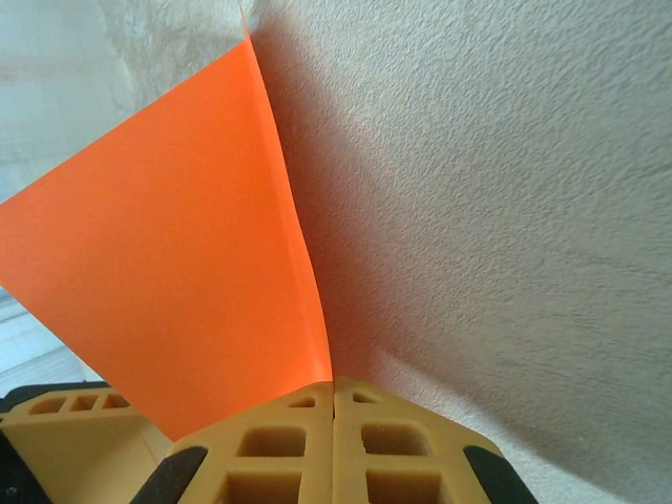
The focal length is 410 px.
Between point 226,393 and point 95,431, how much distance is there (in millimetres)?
59

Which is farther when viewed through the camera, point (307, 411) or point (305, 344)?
point (305, 344)

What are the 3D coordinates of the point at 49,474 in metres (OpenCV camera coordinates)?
(-0.097, 0.077, 0.140)

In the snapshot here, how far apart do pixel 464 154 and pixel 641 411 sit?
0.050 meters

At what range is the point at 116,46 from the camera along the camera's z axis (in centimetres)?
15.6

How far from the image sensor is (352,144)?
0.089 m

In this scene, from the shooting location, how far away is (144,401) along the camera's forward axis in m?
0.111

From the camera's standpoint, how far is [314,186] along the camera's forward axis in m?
0.102

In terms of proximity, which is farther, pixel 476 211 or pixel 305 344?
pixel 305 344

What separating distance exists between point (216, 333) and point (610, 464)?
0.088 meters

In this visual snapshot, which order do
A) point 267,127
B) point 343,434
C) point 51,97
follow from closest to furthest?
point 343,434
point 267,127
point 51,97

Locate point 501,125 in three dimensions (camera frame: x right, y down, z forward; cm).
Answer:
(2.7, -2.0, 6.5)

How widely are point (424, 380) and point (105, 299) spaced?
0.080 metres

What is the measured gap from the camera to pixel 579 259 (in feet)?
0.209

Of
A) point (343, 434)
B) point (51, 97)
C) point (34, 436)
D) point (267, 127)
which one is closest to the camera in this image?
point (343, 434)

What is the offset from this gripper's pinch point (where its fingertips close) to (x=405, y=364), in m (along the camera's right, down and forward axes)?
(0.017, -0.006, 0.007)

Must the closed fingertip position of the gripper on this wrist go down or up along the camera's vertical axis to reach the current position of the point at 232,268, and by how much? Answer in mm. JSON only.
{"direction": "up", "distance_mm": 29}

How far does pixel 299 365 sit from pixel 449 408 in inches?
1.61

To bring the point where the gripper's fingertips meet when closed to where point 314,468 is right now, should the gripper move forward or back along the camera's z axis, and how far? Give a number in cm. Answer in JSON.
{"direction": "back", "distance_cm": 3.6}

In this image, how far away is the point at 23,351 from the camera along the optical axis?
599mm

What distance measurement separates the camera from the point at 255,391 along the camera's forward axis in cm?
11.5

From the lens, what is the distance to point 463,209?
0.075 m

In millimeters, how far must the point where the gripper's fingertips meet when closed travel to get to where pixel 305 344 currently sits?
21

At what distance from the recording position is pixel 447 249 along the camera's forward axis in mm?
81

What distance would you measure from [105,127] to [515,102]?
0.190 meters

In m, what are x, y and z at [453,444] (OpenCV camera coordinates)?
(0.019, 0.030, 0.064)
